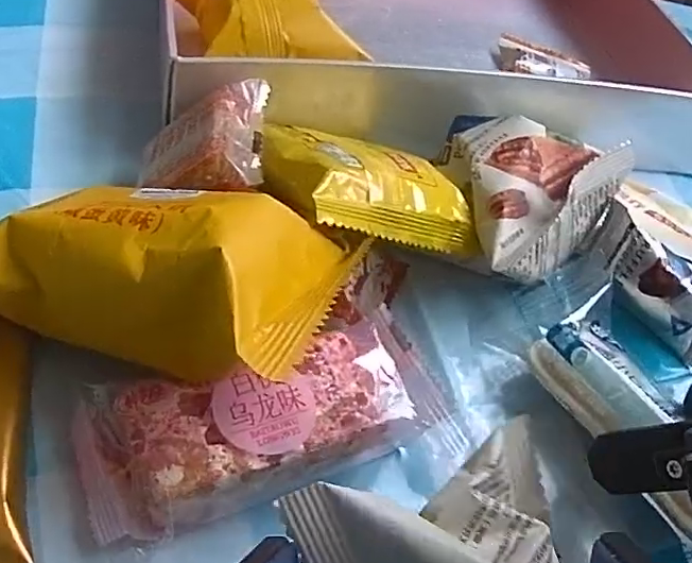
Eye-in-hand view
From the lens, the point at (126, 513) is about 7 inches away.
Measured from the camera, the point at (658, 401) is 9 inches away.
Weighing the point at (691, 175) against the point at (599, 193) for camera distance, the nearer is the point at (599, 193).
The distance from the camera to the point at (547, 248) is 10 inches.
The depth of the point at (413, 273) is 11 inches.
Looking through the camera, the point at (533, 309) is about 11 inches away.
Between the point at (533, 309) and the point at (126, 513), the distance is 6 inches.
